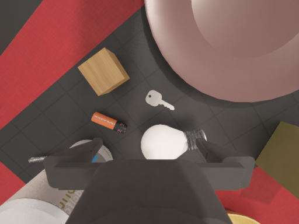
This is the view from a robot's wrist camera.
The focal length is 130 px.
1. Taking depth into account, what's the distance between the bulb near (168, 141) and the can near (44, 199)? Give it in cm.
12.2
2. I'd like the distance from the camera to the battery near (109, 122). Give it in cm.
18.3
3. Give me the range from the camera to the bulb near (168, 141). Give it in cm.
15.2
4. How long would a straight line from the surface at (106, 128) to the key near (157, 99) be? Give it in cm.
9.0
